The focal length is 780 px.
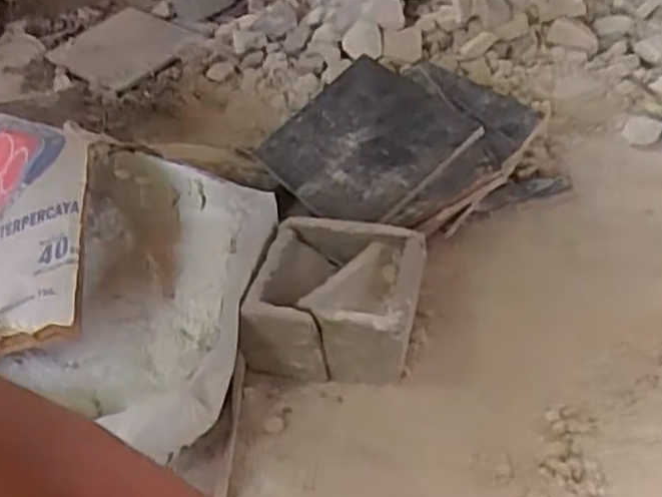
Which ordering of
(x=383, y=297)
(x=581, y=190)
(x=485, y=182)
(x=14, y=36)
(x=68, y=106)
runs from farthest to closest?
(x=14, y=36), (x=68, y=106), (x=581, y=190), (x=485, y=182), (x=383, y=297)

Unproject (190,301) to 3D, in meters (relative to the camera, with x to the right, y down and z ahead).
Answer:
(-0.169, 0.064, 0.934)

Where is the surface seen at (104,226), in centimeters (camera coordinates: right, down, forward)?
(-30.2, -2.8, 102.0)

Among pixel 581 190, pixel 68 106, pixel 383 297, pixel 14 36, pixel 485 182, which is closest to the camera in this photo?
pixel 383 297

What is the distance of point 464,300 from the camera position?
106.8 centimetres

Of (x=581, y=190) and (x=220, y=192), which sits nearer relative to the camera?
(x=220, y=192)

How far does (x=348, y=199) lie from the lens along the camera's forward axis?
3.579 feet

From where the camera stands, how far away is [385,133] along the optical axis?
3.697 feet

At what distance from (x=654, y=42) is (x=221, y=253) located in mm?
1121

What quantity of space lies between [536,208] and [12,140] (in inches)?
29.84

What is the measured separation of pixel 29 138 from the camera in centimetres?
99.4

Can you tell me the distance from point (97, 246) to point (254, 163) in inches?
11.05

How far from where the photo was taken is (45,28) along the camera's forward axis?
5.006 feet

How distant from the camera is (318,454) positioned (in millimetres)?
874

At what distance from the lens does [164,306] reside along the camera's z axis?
3.068 ft

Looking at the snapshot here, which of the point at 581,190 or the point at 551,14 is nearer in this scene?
the point at 581,190

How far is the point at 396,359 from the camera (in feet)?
3.01

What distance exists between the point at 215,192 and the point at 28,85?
62.6 centimetres

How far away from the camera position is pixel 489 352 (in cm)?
100.0

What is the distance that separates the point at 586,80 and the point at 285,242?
2.394 ft

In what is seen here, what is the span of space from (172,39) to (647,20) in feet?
3.20

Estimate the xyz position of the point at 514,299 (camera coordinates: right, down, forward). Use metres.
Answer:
(0.240, 0.066, 1.069)

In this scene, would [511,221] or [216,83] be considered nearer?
[511,221]
